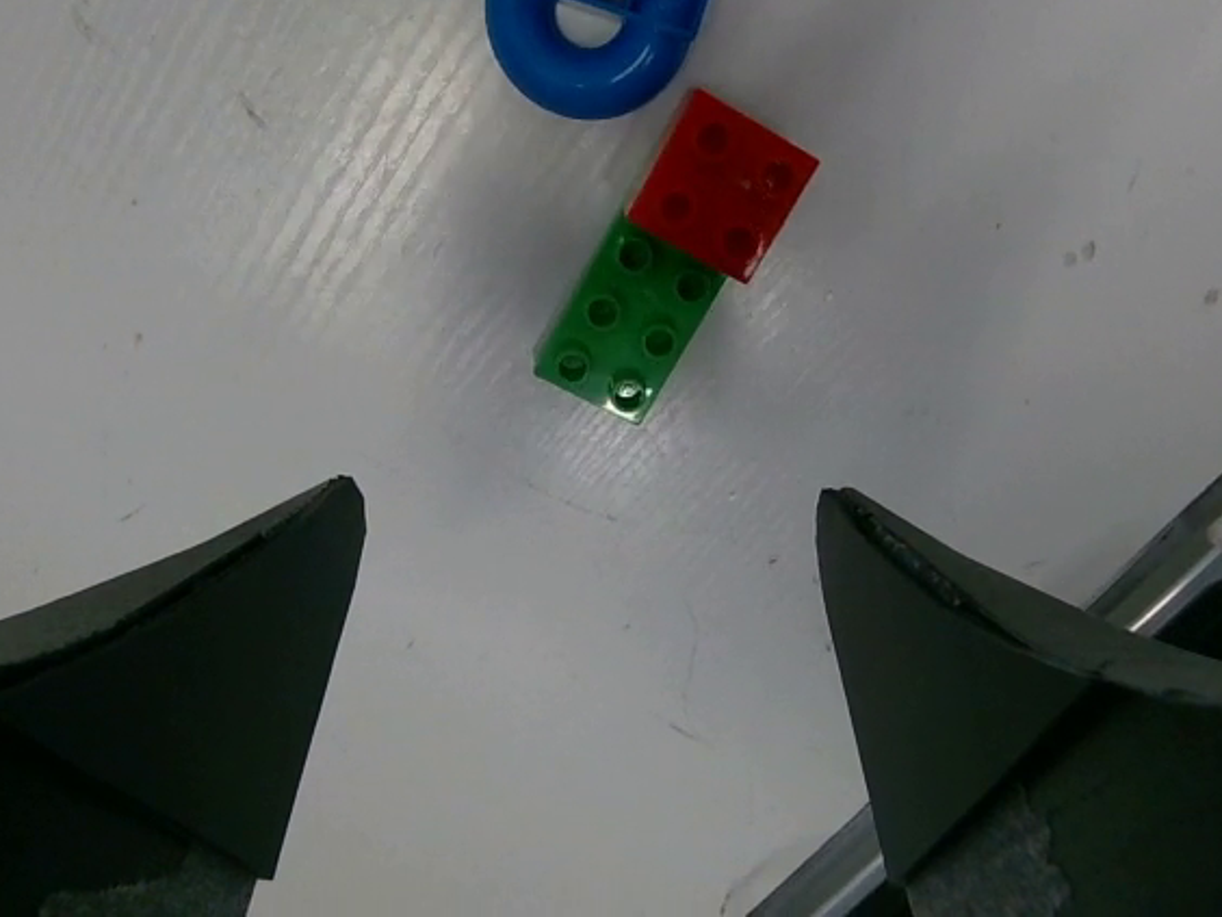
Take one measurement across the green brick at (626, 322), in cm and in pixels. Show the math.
True size ≈ 3.1 cm
Opposite edges: (574, 292), (680, 355)
Size in pixels = √((680 - 574)² + (355 - 292)²) = 123 px
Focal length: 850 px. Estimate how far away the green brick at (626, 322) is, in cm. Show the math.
Depth = focal length · true size / size in pixels = 850 · 3.1 / 123 = 21.4 cm
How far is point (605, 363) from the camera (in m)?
0.22
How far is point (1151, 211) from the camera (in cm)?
21.8
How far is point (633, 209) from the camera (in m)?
0.19
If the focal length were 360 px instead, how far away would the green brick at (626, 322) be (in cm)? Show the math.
Depth = focal length · true size / size in pixels = 360 · 3.1 / 123 = 9.1 cm
